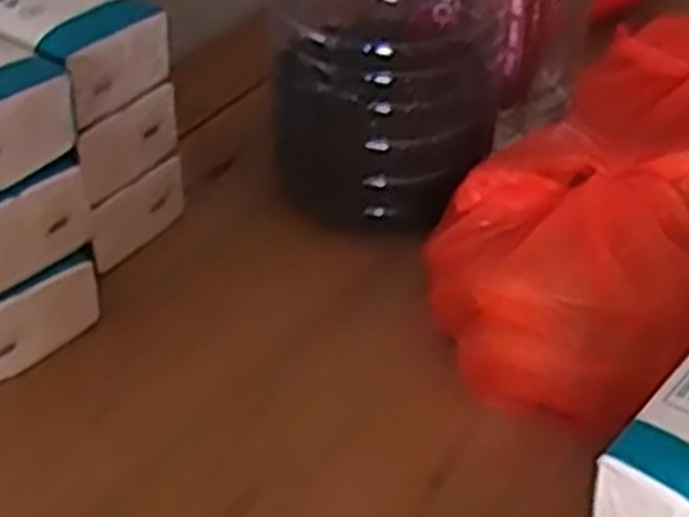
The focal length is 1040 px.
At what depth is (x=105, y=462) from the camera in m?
0.584

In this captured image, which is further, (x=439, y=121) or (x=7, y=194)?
(x=439, y=121)

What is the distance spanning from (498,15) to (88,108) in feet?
0.910

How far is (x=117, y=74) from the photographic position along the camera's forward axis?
0.645 metres

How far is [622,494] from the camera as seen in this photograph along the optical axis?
18.02 inches

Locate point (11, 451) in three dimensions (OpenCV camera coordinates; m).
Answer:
(-0.188, 0.109, 0.593)

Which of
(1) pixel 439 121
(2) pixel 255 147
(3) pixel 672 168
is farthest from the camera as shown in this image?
(2) pixel 255 147

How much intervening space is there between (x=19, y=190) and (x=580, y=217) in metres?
0.322

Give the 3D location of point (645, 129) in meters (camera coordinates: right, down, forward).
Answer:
(0.220, -0.094, 0.764)

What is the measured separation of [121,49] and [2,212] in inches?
5.02

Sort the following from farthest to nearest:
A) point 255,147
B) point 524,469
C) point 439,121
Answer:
point 255,147, point 439,121, point 524,469

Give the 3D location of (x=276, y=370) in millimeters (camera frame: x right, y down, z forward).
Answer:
(-41, 67, 626)

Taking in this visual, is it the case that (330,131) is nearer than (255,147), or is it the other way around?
(330,131)

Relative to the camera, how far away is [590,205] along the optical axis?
0.601m

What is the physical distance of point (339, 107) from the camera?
27.82 inches

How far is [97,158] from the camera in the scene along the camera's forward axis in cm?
66.5

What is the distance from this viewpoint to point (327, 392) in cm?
62.1

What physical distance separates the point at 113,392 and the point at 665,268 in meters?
0.327

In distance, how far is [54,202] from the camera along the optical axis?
2.027 ft

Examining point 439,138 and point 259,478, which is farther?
point 439,138

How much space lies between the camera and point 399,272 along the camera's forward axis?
0.701 metres

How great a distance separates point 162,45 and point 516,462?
0.340 m

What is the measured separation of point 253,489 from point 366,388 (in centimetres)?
9.5
